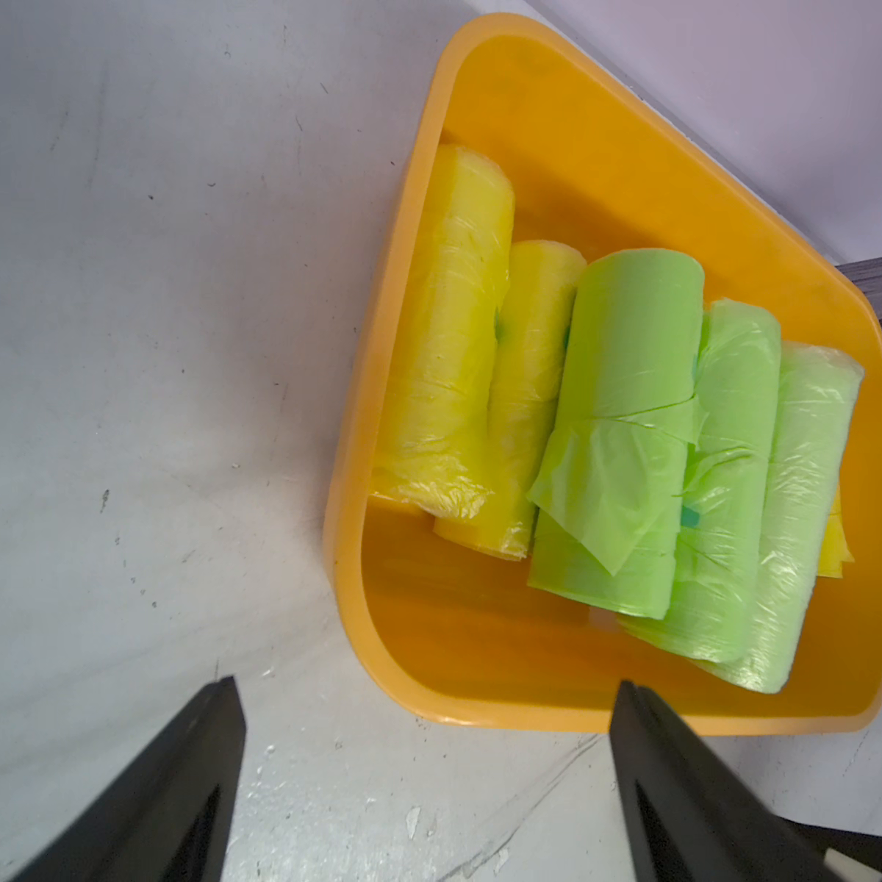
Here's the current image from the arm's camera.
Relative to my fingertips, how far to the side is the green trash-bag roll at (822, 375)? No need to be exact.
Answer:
Right by 16 cm.
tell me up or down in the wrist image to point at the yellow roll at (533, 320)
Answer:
Up.
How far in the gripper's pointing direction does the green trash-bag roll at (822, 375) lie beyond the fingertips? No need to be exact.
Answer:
Around 14 cm.
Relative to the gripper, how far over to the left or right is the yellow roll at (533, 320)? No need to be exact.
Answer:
Right by 4 cm.
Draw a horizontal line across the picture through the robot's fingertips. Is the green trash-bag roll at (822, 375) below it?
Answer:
No.
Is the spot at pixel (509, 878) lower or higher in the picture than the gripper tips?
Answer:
Lower.
